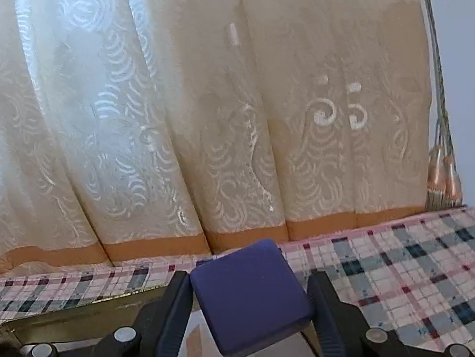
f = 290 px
Quick check: width of the purple block at column 254, row 303? Reply in plain English.
The true width of the purple block at column 254, row 303 is 3.7 centimetres.

Of the plaid cloth at column 444, row 279 and the purple block at column 254, row 303, which is a longer way from the camera? Reply in plain English.
Between the plaid cloth at column 444, row 279 and the purple block at column 254, row 303, the greater distance from the camera belongs to the plaid cloth.

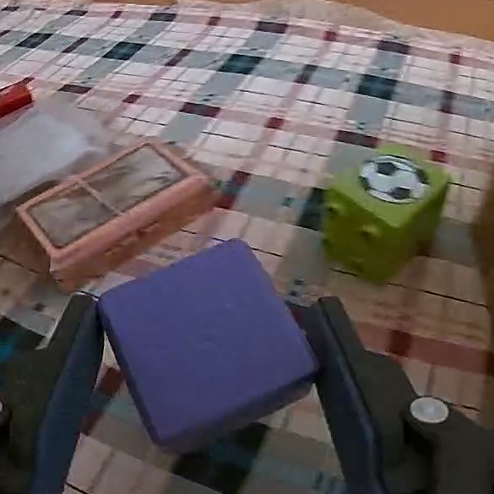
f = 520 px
Of the purple block at column 212, row 353 and the green cube at column 381, row 212, which is a longer way from the camera? Reply in plain English.
Between the purple block at column 212, row 353 and the green cube at column 381, row 212, the greater distance from the camera belongs to the green cube.

